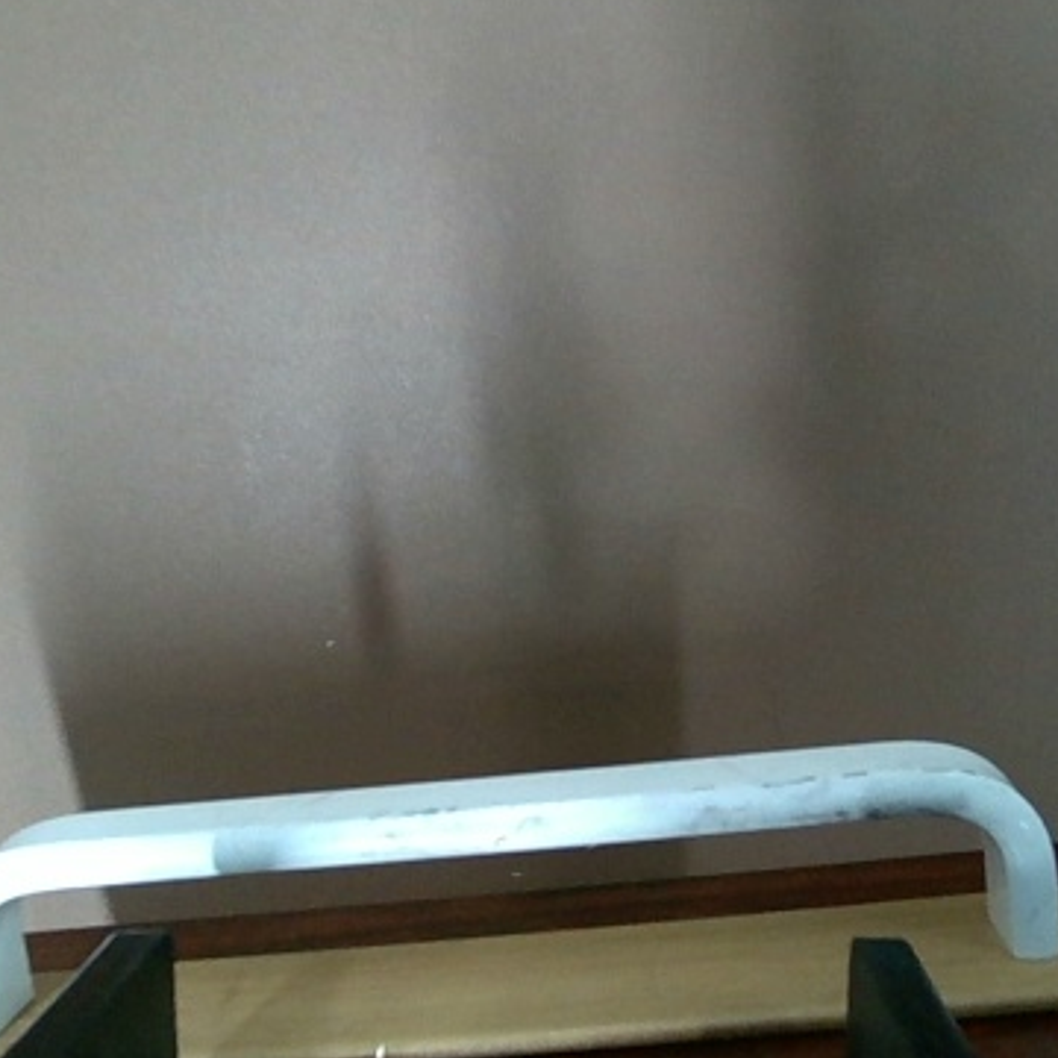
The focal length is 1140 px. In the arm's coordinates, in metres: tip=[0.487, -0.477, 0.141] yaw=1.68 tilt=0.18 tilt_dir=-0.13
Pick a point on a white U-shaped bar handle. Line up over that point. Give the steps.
White U-shaped bar handle: at (856, 780)
Going straight down, the gripper lands at: (566, 621)
Gap right in the image ≈ 0.049 m
Gap up in the image ≈ 0.026 m (measured in the arm's xy plane; from this camera angle, the point appears below the landing spot)
Image right, in the arm's axes = (cos(yaw), sin(yaw)) = (cos(1.68), sin(1.68)) = (-0.109, 0.994)
Image up, in the arm's axes = (-sin(yaw), cos(yaw)) = (-0.994, -0.109)
Move = gap right × image right + gap up × image up = 0.049 × (-0.109, 0.994) + 0.026 × (-0.994, -0.109) = (-0.031, 0.046) m
New position = tip + move = (0.487, -0.477) + (-0.031, 0.046) = (0.456, -0.431) m
Length of the move = √((-0.031)² + 0.046²) = 0.055 m
Lined up before moving (within 0.02 m)? 0.055 ≥ 0.02, so no
